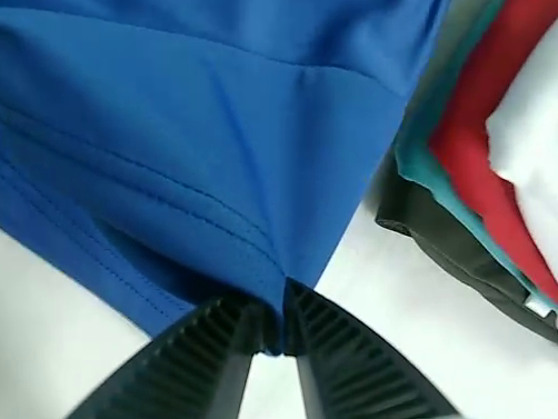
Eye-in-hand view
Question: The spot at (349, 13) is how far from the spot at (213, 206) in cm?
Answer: 10.5 cm

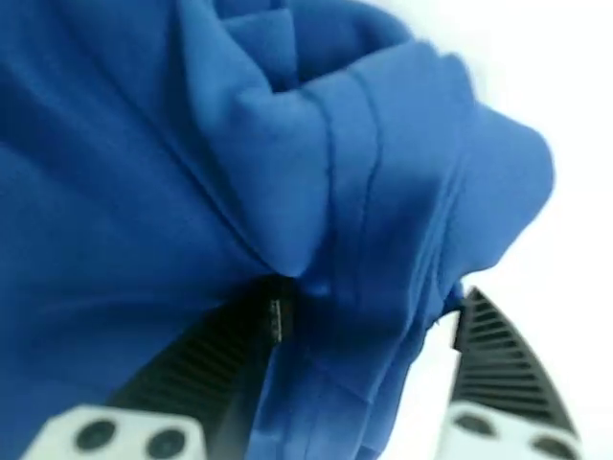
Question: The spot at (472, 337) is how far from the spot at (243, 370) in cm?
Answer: 5.4 cm

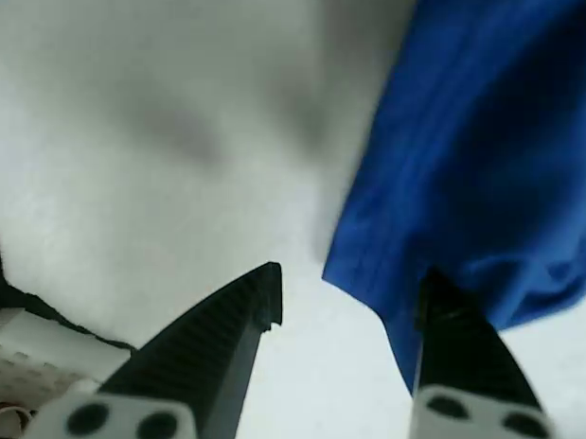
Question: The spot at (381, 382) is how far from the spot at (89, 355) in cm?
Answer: 12.2 cm

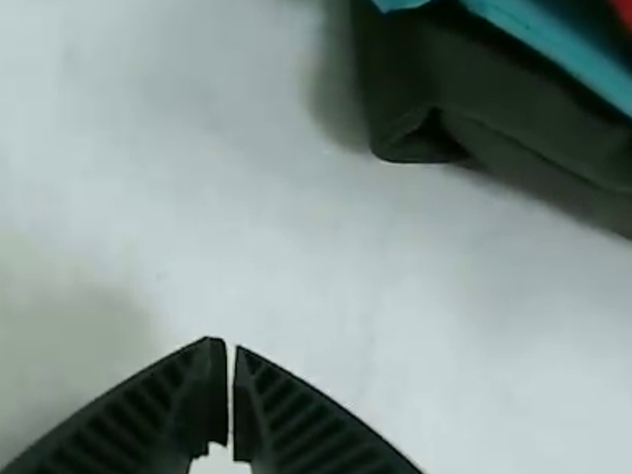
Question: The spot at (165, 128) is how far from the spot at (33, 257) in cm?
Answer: 3.8 cm

